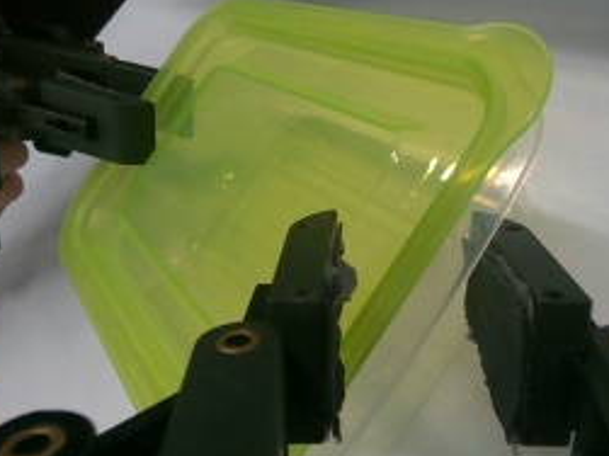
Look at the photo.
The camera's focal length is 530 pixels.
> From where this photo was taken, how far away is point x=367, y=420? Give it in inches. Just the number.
5.4
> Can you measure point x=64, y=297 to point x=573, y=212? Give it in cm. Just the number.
25.1
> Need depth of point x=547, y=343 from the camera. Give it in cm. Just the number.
7.0
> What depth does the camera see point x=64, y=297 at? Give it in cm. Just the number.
28.6
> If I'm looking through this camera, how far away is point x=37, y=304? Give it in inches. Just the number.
11.7
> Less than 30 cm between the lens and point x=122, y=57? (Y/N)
N
